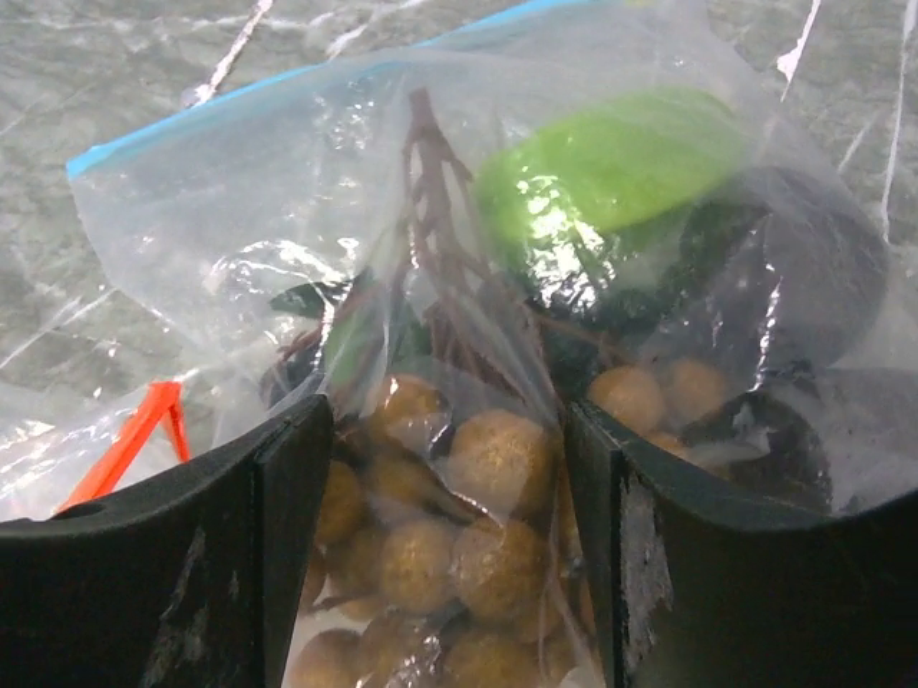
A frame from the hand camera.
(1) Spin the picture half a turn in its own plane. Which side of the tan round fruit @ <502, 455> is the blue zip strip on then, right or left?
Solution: Right.
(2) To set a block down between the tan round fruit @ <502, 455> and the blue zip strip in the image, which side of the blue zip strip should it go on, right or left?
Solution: Right.
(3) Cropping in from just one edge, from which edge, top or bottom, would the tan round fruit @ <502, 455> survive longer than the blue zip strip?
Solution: Top.
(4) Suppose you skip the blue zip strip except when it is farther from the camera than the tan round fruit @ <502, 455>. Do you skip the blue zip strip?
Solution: No.
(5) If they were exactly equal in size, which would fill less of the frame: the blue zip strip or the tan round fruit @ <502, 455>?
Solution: The blue zip strip.
